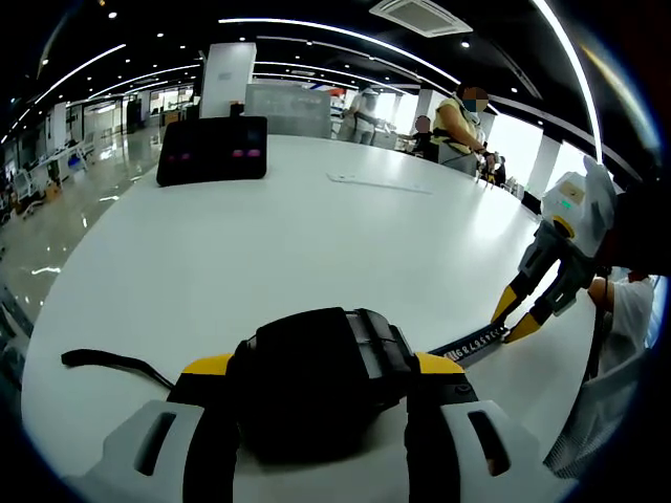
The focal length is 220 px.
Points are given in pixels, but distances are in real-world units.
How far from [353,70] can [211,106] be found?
4022mm

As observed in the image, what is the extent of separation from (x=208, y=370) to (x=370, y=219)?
1.012 ft

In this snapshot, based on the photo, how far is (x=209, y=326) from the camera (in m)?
0.15

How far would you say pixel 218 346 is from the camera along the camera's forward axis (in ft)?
0.46

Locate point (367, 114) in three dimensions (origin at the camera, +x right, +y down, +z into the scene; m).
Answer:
(0.468, -1.701, 2.280)

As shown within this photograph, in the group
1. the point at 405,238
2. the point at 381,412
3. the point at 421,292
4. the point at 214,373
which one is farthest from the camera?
the point at 405,238

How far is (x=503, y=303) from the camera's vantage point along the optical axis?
0.19m

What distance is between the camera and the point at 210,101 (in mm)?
3177

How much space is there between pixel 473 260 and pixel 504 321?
12.6cm

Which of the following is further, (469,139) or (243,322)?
(469,139)

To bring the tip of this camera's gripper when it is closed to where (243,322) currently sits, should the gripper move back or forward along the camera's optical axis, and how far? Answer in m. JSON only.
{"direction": "forward", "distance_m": 0.046}

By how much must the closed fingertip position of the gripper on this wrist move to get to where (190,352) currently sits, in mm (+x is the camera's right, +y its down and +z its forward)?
(-105, 14, 13)

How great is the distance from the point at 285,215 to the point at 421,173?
647 millimetres

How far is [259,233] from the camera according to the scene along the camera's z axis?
0.851ft

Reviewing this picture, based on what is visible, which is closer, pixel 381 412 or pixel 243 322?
pixel 381 412

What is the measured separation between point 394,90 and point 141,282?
7.40m

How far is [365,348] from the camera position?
3.01 inches

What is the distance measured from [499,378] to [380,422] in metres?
0.14

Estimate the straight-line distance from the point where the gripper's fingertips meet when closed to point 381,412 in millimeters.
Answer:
58

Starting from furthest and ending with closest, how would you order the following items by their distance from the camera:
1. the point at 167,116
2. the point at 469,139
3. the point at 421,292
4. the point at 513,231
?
1. the point at 167,116
2. the point at 469,139
3. the point at 513,231
4. the point at 421,292

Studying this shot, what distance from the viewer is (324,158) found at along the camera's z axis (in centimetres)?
60.7

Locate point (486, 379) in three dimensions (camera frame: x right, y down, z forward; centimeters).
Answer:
(14.9, 11.8, 14.4)

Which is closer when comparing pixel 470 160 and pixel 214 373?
pixel 214 373

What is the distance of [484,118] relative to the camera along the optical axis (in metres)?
4.21

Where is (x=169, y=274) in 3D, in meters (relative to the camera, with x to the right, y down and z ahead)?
(-0.159, 0.019, 0.179)

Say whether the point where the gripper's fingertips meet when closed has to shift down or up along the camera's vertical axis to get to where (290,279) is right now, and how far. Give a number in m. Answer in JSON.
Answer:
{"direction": "up", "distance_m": 0.035}

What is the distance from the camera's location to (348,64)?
14.054ft
